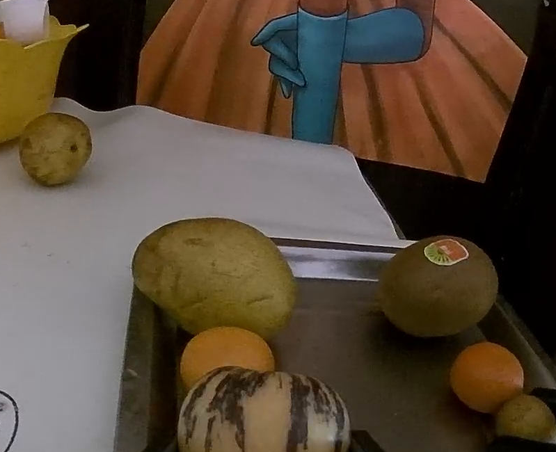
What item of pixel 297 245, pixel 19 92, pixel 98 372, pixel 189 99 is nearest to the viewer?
pixel 98 372

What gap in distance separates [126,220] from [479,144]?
2.275 ft

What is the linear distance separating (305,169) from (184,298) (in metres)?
0.281

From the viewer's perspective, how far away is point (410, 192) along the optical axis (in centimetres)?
86.7

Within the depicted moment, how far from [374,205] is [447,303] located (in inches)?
7.69

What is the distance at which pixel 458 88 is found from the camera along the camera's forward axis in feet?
2.576

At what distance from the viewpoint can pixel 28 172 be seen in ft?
1.095

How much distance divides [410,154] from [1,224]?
2.229 ft

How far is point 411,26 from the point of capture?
0.732 meters

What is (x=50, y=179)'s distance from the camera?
0.333 m

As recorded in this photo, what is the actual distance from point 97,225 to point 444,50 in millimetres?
643

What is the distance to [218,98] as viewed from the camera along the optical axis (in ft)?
2.495

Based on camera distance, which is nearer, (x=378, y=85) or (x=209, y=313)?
(x=209, y=313)

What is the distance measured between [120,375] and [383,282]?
0.134 meters

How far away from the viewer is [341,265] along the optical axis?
0.298 m

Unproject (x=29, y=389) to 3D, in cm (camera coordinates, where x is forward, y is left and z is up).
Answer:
(18.1, 9.9, -6.2)

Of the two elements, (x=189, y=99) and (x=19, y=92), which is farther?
(x=189, y=99)

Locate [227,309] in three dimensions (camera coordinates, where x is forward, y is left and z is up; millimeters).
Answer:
(204, 20, -33)

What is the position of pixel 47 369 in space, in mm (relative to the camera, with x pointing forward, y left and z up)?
(193, 96, -57)

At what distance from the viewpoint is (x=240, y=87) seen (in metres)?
0.755

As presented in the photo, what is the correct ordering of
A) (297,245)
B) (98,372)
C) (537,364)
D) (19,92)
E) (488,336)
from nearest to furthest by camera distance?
(98,372) < (537,364) < (488,336) < (297,245) < (19,92)

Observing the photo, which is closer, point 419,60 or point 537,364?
point 537,364

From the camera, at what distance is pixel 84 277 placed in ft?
0.839
